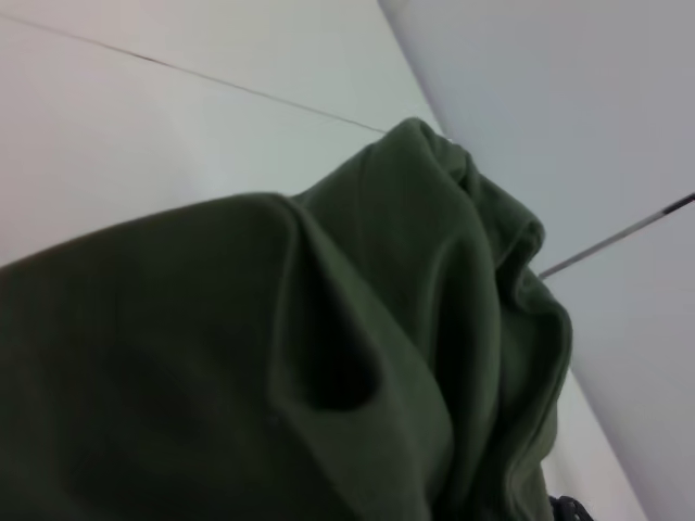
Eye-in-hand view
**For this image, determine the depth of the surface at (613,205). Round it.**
Around 69 cm

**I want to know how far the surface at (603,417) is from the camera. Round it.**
Around 71 cm

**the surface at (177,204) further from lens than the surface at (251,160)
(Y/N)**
N

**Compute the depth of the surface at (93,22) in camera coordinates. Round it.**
Around 38 cm

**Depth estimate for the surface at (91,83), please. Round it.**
Around 36 cm

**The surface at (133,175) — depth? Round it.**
Around 34 cm

